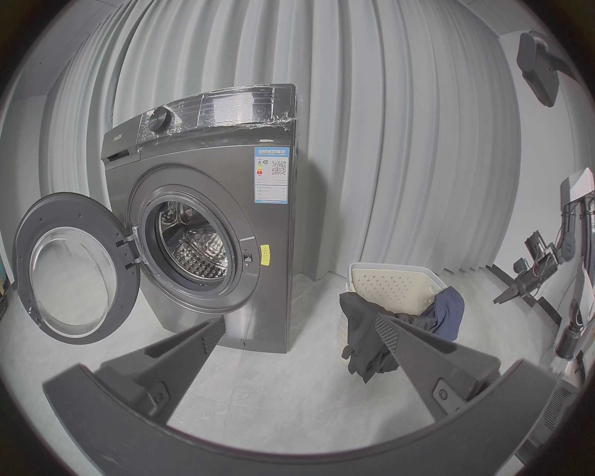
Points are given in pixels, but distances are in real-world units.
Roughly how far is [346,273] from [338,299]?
211 mm

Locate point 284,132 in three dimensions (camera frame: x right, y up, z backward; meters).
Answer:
(-0.023, 0.192, -0.261)

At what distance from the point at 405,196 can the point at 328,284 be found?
0.743 meters

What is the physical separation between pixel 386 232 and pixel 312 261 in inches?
19.48

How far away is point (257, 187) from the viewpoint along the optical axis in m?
0.305

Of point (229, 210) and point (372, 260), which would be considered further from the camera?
point (372, 260)

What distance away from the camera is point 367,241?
1005 millimetres

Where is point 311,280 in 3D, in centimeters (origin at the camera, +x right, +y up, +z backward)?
(9.3, -28.0, -103.3)

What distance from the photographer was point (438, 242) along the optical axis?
1008 millimetres

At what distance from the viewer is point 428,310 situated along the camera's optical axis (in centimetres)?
44.8

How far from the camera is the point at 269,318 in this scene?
0.459m

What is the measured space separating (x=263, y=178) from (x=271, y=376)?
65.8 cm

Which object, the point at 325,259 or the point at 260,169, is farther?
the point at 325,259

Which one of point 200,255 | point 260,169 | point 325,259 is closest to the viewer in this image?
point 260,169

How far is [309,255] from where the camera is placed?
1000mm

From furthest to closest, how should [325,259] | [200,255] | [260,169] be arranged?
[325,259] → [200,255] → [260,169]

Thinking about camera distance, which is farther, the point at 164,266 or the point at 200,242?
the point at 200,242

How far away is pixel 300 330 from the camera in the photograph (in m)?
0.688

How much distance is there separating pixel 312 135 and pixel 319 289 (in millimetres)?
876

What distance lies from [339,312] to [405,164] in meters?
0.890

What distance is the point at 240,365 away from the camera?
0.509m

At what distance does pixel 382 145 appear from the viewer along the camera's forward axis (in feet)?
2.512

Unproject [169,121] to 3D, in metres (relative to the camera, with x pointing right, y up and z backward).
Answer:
(-0.271, 0.248, -0.237)
